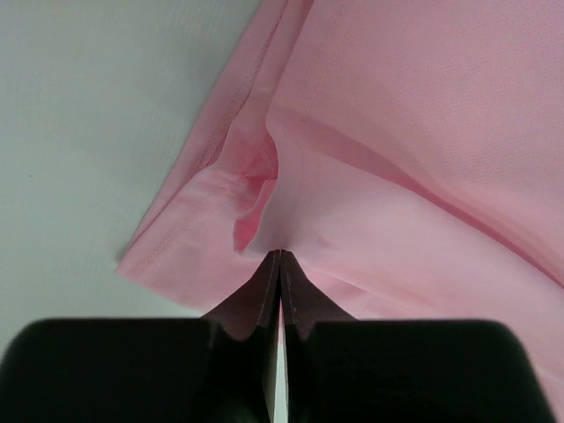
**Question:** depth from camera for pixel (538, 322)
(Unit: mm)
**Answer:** 212 mm.

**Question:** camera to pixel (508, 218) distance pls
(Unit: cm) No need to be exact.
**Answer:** 18 cm.

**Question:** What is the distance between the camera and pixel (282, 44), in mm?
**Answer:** 149 mm.

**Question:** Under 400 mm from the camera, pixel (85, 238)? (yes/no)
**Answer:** Yes.

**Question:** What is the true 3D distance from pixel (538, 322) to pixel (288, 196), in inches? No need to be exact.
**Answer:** 7 in.

